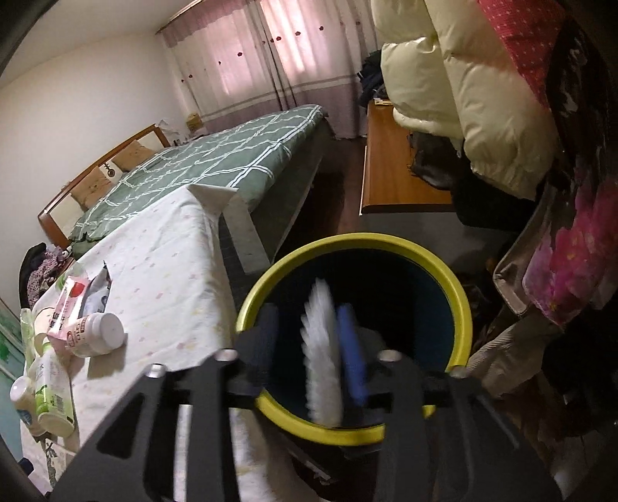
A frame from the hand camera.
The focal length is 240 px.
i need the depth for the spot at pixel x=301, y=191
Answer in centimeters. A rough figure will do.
Approx. 132 centimeters
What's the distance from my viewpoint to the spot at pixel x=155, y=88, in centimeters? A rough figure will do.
Approx. 216 centimeters
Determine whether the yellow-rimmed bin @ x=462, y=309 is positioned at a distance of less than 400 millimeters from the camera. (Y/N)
Y
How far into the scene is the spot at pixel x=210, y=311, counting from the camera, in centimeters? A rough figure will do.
Approx. 20 centimeters
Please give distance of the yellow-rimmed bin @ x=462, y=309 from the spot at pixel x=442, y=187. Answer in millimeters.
Approx. 440 millimeters
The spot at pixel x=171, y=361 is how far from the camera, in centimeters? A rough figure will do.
Approx. 16 centimeters
